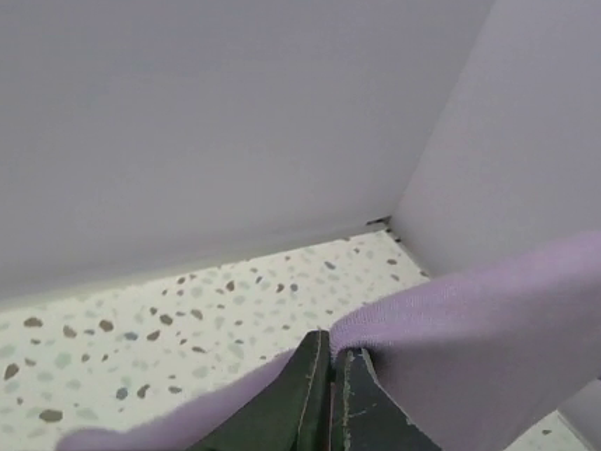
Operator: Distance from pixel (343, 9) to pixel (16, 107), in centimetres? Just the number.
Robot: 37.9
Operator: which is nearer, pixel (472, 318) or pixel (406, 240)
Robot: pixel (472, 318)
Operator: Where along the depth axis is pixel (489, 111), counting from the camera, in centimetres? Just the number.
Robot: 86.3
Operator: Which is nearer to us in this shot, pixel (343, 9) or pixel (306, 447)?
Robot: pixel (306, 447)
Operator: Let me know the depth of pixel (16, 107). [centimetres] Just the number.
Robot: 55.3
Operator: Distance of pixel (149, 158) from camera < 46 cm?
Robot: No
